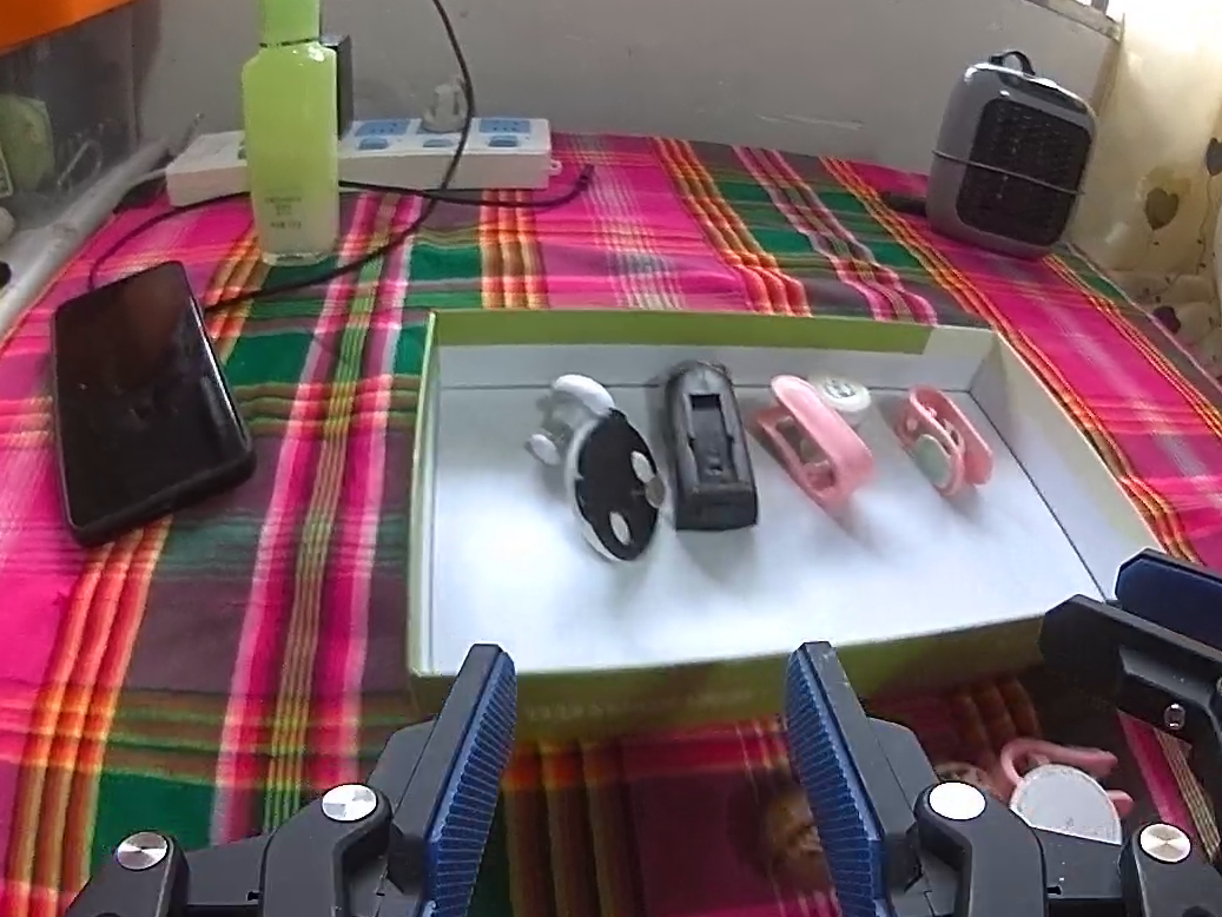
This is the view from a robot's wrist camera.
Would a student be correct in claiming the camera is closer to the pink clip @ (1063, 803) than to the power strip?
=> Yes.
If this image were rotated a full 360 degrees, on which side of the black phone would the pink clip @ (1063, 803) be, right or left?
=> Right.
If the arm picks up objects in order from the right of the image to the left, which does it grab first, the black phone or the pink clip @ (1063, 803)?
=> The pink clip.
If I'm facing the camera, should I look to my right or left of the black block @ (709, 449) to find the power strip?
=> Right.
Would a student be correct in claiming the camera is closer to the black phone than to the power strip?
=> Yes.
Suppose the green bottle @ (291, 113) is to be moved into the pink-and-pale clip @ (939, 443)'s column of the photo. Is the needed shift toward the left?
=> No.
